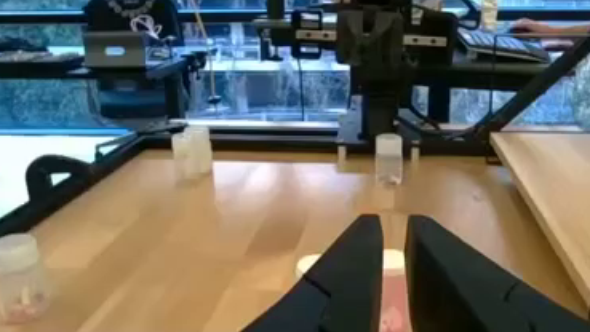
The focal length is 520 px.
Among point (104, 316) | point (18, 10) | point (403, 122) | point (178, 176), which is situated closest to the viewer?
point (104, 316)

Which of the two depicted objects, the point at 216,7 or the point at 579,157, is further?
the point at 216,7

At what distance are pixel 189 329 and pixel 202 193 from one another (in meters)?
0.273

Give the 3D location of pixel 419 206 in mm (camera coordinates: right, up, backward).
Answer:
(146, -47, -594)

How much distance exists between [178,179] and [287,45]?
23.7 cm

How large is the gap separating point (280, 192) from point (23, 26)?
3185 millimetres

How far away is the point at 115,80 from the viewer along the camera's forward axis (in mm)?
2157

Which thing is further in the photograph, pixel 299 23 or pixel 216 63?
pixel 216 63

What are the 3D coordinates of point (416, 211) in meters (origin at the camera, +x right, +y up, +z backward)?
(0.139, -0.052, -0.581)

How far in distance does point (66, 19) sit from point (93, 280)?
122.78 inches

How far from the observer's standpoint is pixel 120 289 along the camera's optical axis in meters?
0.464

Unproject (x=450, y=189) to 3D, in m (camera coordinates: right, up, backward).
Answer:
(0.196, -0.029, -0.636)

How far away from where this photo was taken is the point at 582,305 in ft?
1.315

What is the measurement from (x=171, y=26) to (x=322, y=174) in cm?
201.9

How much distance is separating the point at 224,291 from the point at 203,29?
9.100 ft

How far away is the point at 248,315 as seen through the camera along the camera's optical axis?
420mm

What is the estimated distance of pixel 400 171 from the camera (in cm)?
65.6

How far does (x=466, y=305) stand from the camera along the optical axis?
0.213 ft

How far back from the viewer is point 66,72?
221.1 cm

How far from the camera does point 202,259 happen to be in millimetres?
507

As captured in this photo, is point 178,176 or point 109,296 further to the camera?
point 178,176

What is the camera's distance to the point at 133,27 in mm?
2277

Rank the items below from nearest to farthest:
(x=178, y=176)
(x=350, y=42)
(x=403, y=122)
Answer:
(x=350, y=42)
(x=178, y=176)
(x=403, y=122)
